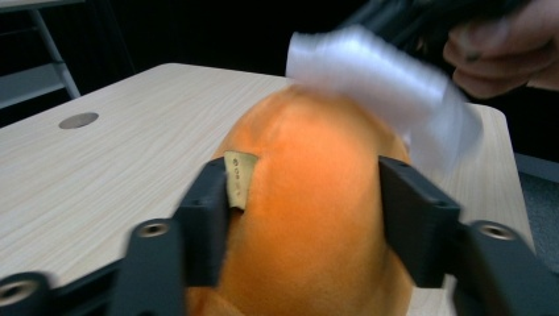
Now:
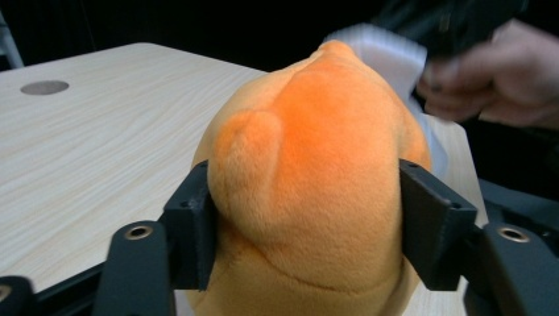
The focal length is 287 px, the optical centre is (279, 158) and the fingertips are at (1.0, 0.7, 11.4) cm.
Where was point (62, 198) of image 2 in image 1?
[83, 227]
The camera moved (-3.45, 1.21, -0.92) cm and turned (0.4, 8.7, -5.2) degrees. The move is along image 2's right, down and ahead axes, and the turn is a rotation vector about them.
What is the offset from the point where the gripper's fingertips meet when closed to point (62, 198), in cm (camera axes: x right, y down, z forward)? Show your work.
Same point in image 1: (83, 227)
Lens distortion: small
Corrected for the turn = (83, 227) rotated by (-0.4, -8.7, 5.2) degrees = (4, 216)
Shift in x = 4 − 62 = -58 px
Pixels from centre = 4 − 279 = -275 px
Depth = (focal length × move right − pixels from centre × move ahead) ÷ shift = (287 × (-3.45) − (-275) × (-0.92)) ÷ (-58) = (-990.15 − 253) ÷ (-58) = -1243.15 ÷ (-58) = 21.4 cm
Right of the camera ≈ -16.4 cm
Down from the camera ≈ 3.0 cm
From the fingertips = (right, down, depth) − fingertips = (-16.4, 3.0, 21.4) − (1.0, 0.7, 11.4) = (-17.4, 2.3, 10.0) cm
Between the fingers? no
